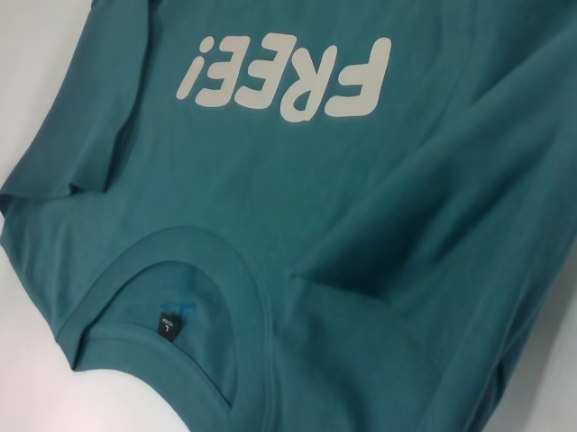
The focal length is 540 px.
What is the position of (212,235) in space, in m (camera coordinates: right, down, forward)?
(-0.052, 0.011, 0.350)

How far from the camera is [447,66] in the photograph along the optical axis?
286mm

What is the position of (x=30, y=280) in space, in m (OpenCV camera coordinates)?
(-0.217, 0.051, 0.456)

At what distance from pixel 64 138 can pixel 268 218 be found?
10.13 inches

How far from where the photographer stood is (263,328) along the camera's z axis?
0.302 m

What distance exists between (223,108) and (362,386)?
0.215 metres

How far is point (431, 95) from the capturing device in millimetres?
286

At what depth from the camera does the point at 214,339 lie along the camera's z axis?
0.325 meters

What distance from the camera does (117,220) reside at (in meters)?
0.413

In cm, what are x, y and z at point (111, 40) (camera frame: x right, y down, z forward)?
(-16.1, -15.8, 48.7)

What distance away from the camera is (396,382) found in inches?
9.84

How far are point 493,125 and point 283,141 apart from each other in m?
0.129

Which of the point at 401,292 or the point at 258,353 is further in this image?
the point at 258,353

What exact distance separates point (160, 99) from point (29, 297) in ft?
0.649

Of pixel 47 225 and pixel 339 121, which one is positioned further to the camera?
pixel 47 225

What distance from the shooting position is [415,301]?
259 mm

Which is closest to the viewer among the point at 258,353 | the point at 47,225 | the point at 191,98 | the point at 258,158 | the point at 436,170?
the point at 436,170

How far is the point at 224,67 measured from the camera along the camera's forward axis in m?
0.393

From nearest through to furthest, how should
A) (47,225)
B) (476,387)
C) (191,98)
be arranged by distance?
(476,387) < (191,98) < (47,225)

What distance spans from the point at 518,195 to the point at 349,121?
0.351ft

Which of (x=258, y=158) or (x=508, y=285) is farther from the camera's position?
(x=258, y=158)

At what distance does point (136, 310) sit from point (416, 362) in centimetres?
20.3

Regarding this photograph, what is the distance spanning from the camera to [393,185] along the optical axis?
0.269m
